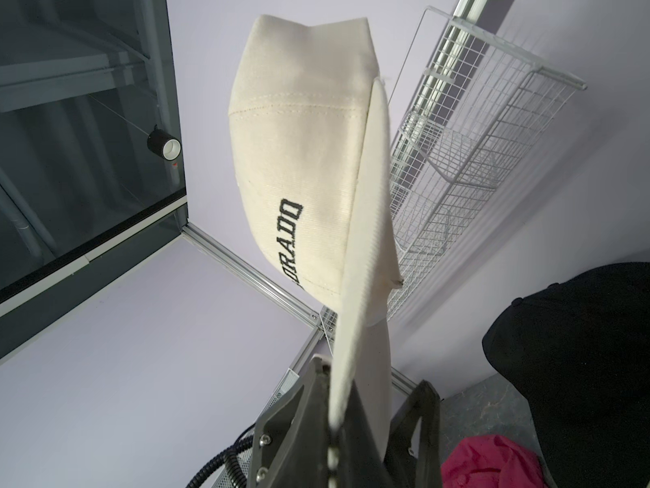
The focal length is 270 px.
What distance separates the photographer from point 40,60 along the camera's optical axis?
5.117 feet

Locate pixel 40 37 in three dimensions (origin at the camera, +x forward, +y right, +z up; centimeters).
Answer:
(167.7, -174.9, 118.1)

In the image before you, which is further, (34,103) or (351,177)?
(34,103)

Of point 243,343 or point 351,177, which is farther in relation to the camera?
point 243,343

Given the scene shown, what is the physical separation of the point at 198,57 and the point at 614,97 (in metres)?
0.665

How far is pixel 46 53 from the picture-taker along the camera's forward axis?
160.9cm

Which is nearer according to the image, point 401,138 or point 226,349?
point 401,138

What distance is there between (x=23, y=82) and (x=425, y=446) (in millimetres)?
2437

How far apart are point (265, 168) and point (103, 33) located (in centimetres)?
272.7

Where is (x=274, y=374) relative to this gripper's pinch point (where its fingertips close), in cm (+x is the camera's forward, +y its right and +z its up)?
(64.9, -13.6, -27.7)

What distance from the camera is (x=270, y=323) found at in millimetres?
826

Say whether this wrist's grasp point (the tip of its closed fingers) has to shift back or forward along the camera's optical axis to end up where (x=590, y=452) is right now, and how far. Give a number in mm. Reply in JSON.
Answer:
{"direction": "forward", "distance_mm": 201}

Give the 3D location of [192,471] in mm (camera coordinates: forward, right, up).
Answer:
(587, -276, -443)

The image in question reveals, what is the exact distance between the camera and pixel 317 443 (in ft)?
0.237

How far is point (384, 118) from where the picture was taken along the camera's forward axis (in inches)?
3.63

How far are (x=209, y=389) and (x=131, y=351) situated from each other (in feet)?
0.687

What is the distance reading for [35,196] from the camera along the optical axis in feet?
6.185

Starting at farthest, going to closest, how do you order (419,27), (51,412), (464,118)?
(51,412)
(464,118)
(419,27)

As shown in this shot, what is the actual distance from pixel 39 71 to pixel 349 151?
7.849ft

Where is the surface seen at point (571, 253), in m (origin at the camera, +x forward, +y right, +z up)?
(0.399, 0.367, -0.014)

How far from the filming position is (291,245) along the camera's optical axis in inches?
4.92

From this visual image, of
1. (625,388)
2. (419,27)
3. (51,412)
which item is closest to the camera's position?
(625,388)

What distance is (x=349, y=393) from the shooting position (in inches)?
3.32

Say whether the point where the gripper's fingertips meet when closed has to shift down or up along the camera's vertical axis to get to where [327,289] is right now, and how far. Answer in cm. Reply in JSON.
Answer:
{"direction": "up", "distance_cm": 3.0}

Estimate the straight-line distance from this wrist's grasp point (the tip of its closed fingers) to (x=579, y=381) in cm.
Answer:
34.4

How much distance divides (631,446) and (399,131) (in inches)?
16.24

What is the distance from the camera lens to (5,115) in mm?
1604
